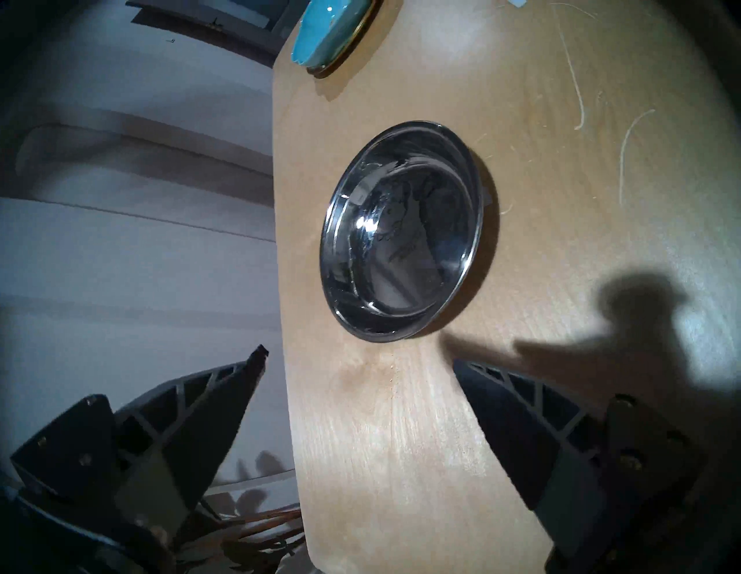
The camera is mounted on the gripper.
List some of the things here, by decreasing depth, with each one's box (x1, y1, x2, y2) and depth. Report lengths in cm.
- turquoise bowl: [291, 0, 371, 68]; 49.3 cm
- shiny metal bowl: [320, 121, 483, 342]; 28.4 cm

